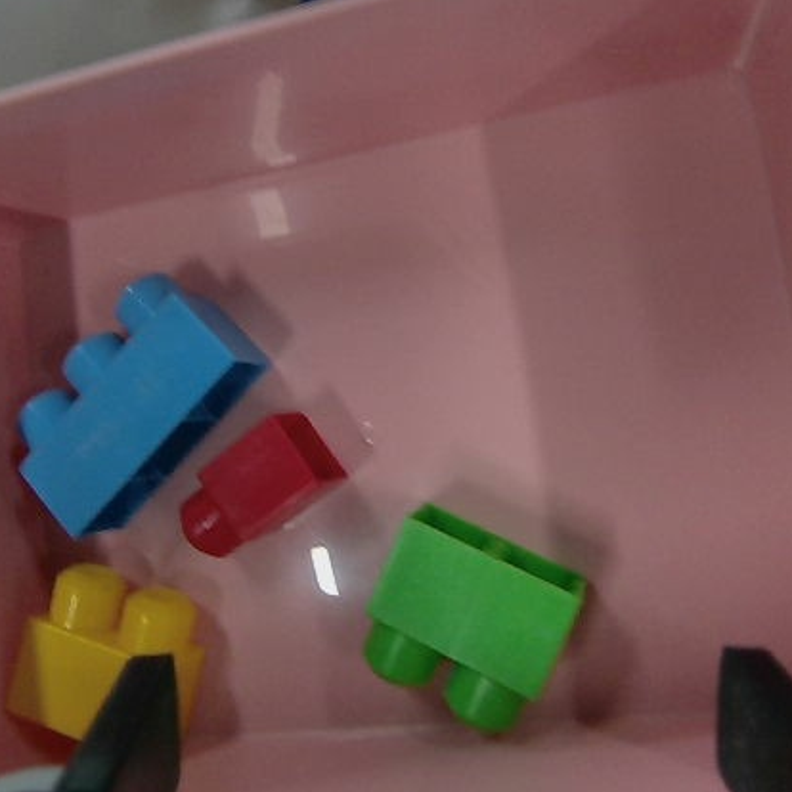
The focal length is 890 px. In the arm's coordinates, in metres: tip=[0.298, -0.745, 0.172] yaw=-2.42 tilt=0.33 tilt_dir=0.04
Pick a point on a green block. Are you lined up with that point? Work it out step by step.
Green block: at (463, 597)
Where the gripper would land: (532, 552)
Gap right in the image ≈ -0.021 m
Gap up in the image ≈ -0.012 m
Image right, in the arm's axes = (cos(yaw), sin(yaw)) = (cos(-2.42), sin(-2.42)) = (-0.751, -0.661)
Image up, in the arm's axes = (-sin(yaw), cos(yaw)) = (0.661, -0.751)
Move = gap right · image right + gap up · image up = -0.021 · (-0.751, -0.661) + (-0.012) · (0.661, -0.751) = (0.008, 0.023) m
Goal = tip + move = (0.298, -0.745) + (0.008, 0.023) = (0.306, -0.722) m
Length of the move = √(0.008² + 0.023²) = 0.024 m
Lined up (within 0.02 m)? 0.024 ≥ 0.02, so no
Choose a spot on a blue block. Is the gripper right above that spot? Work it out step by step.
Blue block: at (157, 387)
Where the gripper would land: (532, 552)
Gap right in the image ≈ -0.129 m
Gap up in the image ≈ 0.063 m
Image right, in the arm's axes = (cos(yaw), sin(yaw)) = (cos(-2.42), sin(-2.42)) = (-0.751, -0.661)
Image up, in the arm's axes = (-sin(yaw), cos(yaw)) = (0.661, -0.751)
Move = gap right · image right + gap up · image up = -0.129 · (-0.751, -0.661) + 0.063 · (0.661, -0.751) = (0.139, 0.038) m
Goal = tip + move = (0.298, -0.745) + (0.139, 0.038) = (0.437, -0.707) m
Length of the move = √(0.139² + 0.038²) = 0.144 m
Lined up (within 0.02 m)? 0.144 ≥ 0.02, so no
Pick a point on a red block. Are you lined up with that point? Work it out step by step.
Red block: at (268, 475)
Where the gripper would land: (532, 552)
Gap right in the image ≈ -0.091 m
Gap up in the image ≈ 0.030 m
Image right, in the arm's axes = (cos(yaw), sin(yaw)) = (cos(-2.42), sin(-2.42)) = (-0.751, -0.661)
Image up, in the arm's axes = (-sin(yaw), cos(yaw)) = (0.661, -0.751)
Move = gap right · image right + gap up · image up = -0.091 · (-0.751, -0.661) + 0.030 · (0.661, -0.751) = (0.088, 0.038) m
Goal = tip + move = (0.298, -0.745) + (0.088, 0.038) = (0.386, -0.707) m
Length of the move = √(0.088² + 0.038²) = 0.096 m
Lined up (within 0.02 m)? 0.096 ≥ 0.02, so no
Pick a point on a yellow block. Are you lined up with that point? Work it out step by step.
Yellow block: at (77, 647)
Where the gripper would land: (532, 552)
Gap right in the image ≈ -0.168 m
Gap up in the image ≈ -0.033 m
Image right, in the arm's axes = (cos(yaw), sin(yaw)) = (cos(-2.42), sin(-2.42)) = (-0.751, -0.661)
Image up, in the arm's axes = (-sin(yaw), cos(yaw)) = (0.661, -0.751)
Move = gap right · image right + gap up · image up = -0.168 · (-0.751, -0.661) + (-0.033) · (0.661, -0.751) = (0.104, 0.136) m
Goal = tip + move = (0.298, -0.745) + (0.104, 0.136) = (0.402, -0.609) m
Length of the move = √(0.104² + 0.136²) = 0.171 m
Lined up (within 0.02 m)? 0.171 ≥ 0.02, so no
